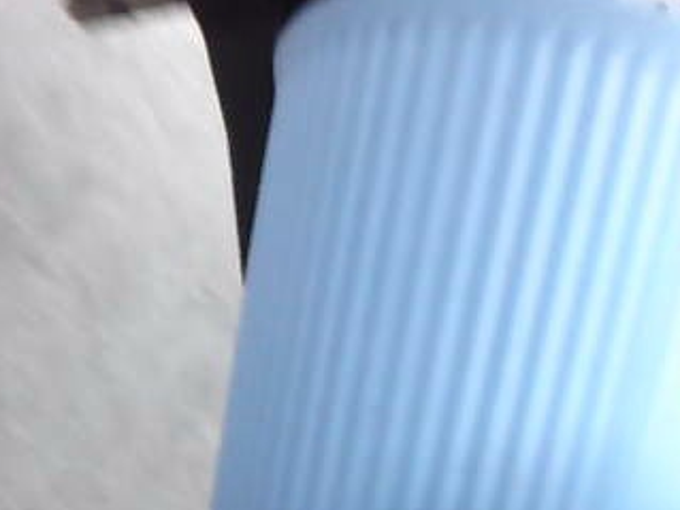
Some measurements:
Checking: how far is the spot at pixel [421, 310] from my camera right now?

Around 9.1 cm.

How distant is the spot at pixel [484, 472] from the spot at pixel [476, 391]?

Roughly 0.8 cm in a straight line.

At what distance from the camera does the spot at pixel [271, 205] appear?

The camera is 10.6 cm from the spot at pixel [271, 205].

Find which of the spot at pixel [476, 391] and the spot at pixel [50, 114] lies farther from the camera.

That would be the spot at pixel [50, 114].

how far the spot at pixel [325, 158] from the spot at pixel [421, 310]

Roughly 1.9 cm in a straight line.

